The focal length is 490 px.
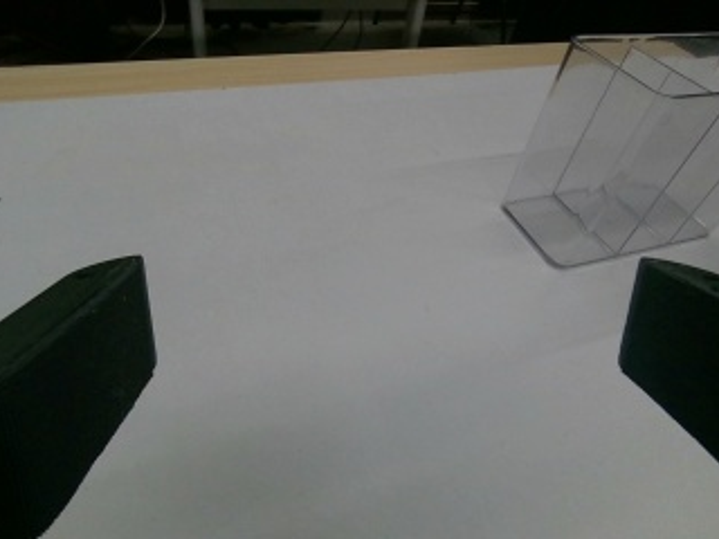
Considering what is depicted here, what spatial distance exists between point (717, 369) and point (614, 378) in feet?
0.536

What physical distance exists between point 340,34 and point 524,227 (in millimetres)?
2025

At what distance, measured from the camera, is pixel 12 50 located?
155.3 centimetres

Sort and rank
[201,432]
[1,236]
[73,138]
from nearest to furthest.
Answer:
1. [201,432]
2. [1,236]
3. [73,138]

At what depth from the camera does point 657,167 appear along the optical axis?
23.0 centimetres

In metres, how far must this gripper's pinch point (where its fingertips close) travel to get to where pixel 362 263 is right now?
0.143

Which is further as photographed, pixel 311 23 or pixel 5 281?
pixel 311 23

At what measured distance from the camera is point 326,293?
237 millimetres

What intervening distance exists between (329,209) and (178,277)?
0.093 m

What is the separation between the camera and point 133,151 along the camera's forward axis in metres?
0.295

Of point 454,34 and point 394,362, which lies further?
point 454,34

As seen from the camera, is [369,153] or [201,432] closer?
[201,432]

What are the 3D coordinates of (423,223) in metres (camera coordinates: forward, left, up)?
(0.284, -0.037, 0.027)

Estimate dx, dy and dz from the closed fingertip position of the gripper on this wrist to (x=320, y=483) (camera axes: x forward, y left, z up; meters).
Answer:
(0.063, 0.023, -0.075)

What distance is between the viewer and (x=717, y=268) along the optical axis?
29.1 centimetres

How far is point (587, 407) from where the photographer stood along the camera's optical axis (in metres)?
0.212

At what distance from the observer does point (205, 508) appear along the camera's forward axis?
163 mm

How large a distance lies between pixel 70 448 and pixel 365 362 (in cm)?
15.3

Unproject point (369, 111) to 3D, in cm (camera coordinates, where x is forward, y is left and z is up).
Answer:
(36.5, -0.7, 11.9)

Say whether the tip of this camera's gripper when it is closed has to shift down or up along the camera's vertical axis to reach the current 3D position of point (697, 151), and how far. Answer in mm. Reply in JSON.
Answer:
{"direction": "up", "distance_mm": 58}

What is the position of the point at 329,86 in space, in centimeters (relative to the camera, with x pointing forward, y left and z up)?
(38.6, 2.4, 14.5)

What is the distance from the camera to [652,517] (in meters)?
0.182

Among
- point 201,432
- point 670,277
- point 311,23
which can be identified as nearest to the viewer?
point 670,277

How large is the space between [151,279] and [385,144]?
0.183 meters

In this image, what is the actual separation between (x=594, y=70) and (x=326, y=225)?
0.150 m

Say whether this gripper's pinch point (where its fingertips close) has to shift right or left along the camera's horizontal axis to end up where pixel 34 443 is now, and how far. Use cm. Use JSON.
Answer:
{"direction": "left", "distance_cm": 4.9}

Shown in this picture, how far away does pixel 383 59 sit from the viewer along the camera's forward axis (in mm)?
481
